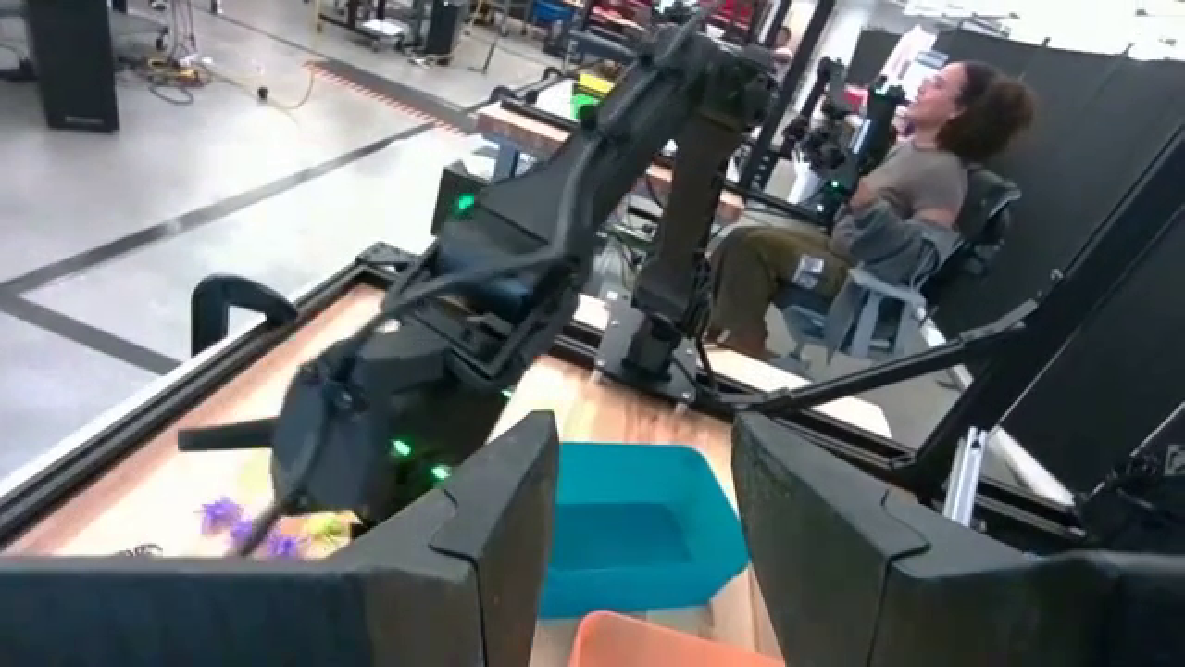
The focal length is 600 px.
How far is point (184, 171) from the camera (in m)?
2.69
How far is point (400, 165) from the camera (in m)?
3.55
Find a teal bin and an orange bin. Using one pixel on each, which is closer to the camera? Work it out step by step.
Teal bin: at (648, 538), depth ≈ 53.9 cm
Orange bin: at (619, 640), depth ≈ 38.3 cm
Depths: 38.3 < 53.9
Closer to the camera: orange bin
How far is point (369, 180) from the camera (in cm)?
323.9
